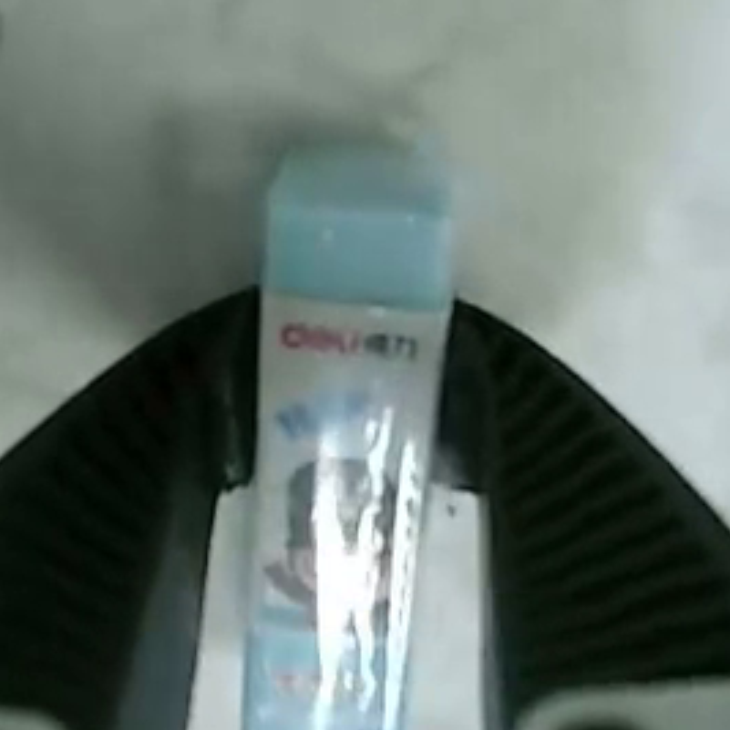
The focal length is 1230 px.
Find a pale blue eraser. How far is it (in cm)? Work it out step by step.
Pixel: (351, 449)
Edges: (255, 458), (430, 466)
Apparent span = √((430 - 255)² + (466 - 458)²) = 175 px
Real span ≈ 1.7 cm
Depth = focal length × real span / apparent span = 1230 × 1.7 / 175 = 11.9 cm
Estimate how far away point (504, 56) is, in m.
0.12
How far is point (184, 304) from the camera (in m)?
0.13
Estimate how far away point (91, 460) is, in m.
0.11
